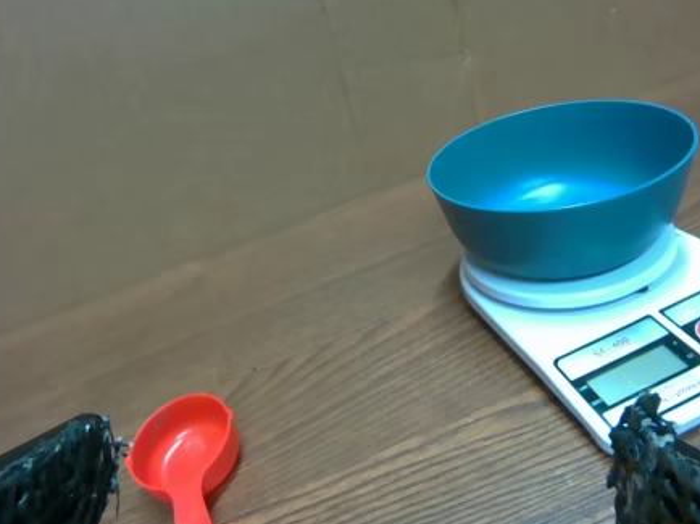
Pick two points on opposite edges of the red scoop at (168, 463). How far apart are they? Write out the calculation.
Physical span ≈ 6.3 cm
Opposite edges: (129, 453), (227, 479)
Apparent span = √((227 - 129)² + (479 - 453)²) = 101 px
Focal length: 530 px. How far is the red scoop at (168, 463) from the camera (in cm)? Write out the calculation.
Depth = focal length · physical span / apparent span = 530 · 6.3 / 101 = 33.1 cm
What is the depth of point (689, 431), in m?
0.26
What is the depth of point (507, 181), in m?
0.42
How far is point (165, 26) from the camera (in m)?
0.51
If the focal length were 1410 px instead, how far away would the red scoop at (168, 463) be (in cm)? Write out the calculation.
Depth = focal length · physical span / apparent span = 1410 · 6.3 / 101 = 88.0 cm
